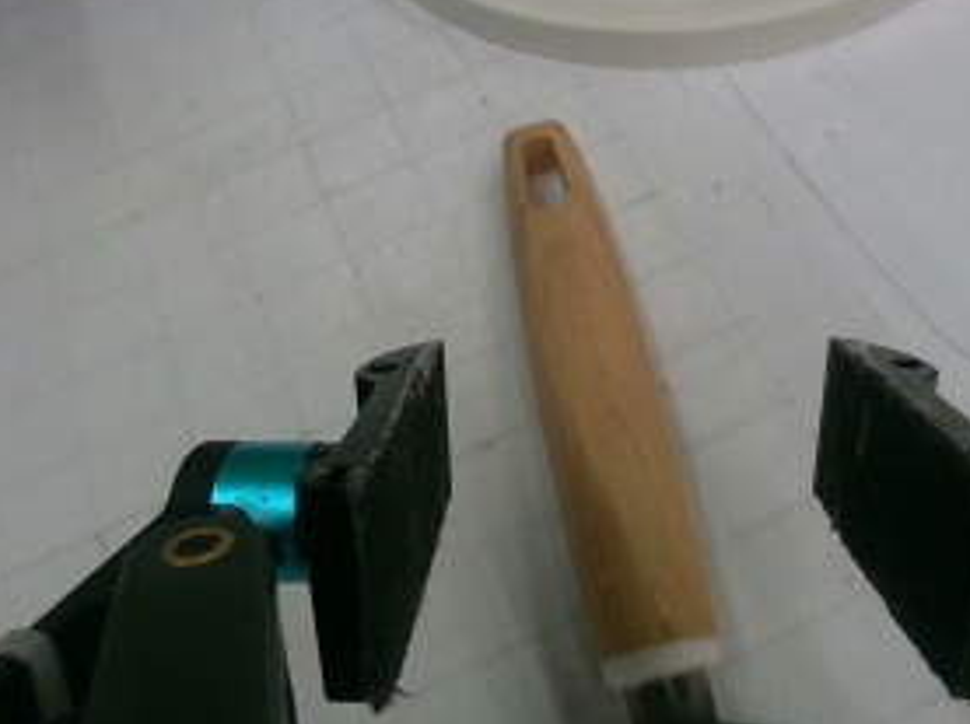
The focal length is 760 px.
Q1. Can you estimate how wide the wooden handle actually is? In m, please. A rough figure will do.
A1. The real width of the wooden handle is roughly 0.02 m.

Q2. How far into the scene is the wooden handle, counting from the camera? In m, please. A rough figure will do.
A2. The range from the camera to the wooden handle is 0.14 m.

